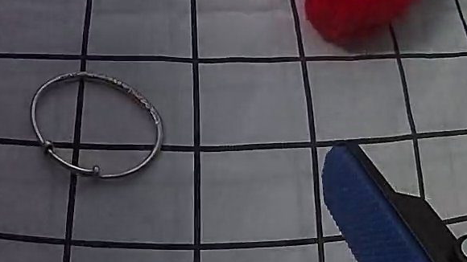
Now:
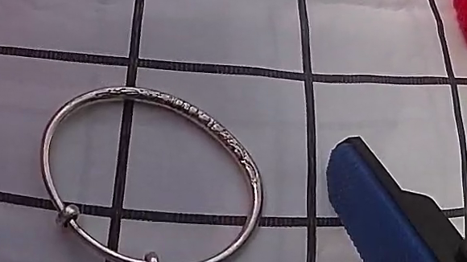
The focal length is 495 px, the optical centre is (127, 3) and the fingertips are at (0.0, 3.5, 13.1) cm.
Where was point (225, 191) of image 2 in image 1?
[140, 129]
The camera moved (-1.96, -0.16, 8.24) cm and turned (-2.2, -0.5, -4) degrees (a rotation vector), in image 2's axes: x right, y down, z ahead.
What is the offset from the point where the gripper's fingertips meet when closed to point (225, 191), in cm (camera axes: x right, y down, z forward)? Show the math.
Same point in image 1: (140, 129)
Lens distortion: too large to triangulate
Estimated depth ≈ 11.0 cm
Right of the camera ≈ 2.3 cm
Down from the camera ≈ 4.5 cm
From the fingertips = (right, down, depth) - fingertips = (2.3, 4.5, 11.0) - (0.0, 3.5, 13.1) = (2.3, 1.0, -2.1) cm
Between the fingers? maybe
